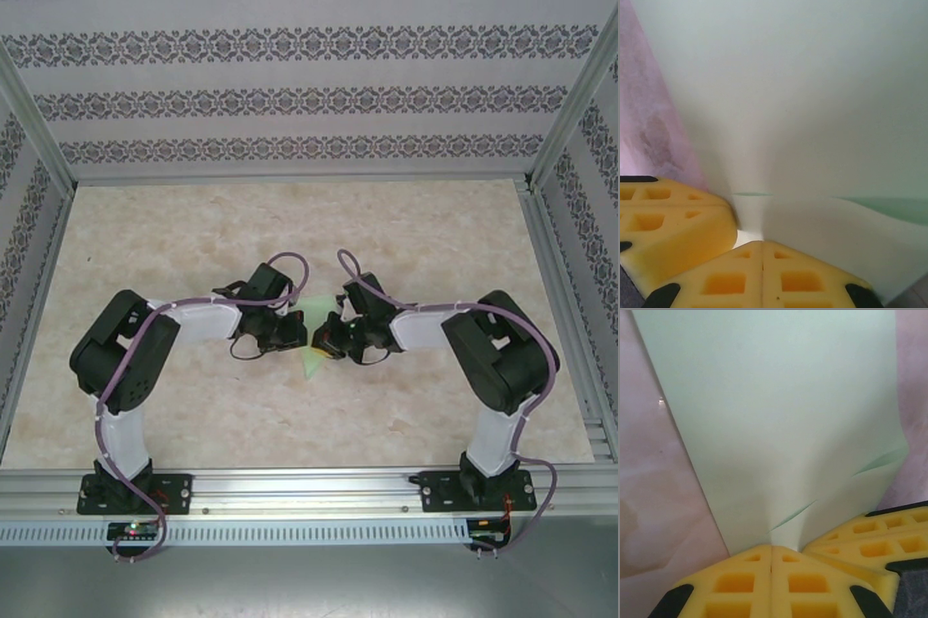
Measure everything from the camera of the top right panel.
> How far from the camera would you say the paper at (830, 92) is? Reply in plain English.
The distance from the camera to the paper at (830, 92) is 55 millimetres.
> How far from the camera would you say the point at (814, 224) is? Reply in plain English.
The distance from the camera to the point at (814, 224) is 73 millimetres.
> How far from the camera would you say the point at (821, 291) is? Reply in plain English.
The distance from the camera to the point at (821, 291) is 65 millimetres.
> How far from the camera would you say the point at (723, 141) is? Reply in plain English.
The distance from the camera to the point at (723, 141) is 89 millimetres.
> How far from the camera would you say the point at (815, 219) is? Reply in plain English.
The distance from the camera to the point at (815, 219) is 72 millimetres.
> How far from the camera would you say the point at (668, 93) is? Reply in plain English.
The distance from the camera to the point at (668, 93) is 104 millimetres.
